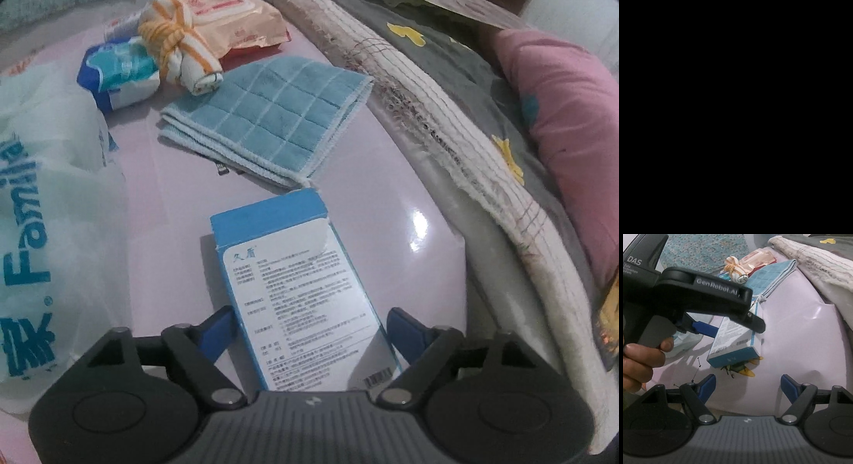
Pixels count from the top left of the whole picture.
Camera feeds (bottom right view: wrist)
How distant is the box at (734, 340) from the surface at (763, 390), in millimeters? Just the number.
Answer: 71
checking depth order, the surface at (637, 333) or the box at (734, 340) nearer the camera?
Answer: surface at (637, 333)
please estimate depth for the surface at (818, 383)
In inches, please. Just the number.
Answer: 5.6
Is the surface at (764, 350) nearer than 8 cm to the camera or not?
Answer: No
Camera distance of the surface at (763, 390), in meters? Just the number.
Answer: 0.164
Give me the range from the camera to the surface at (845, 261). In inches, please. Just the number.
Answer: 5.6
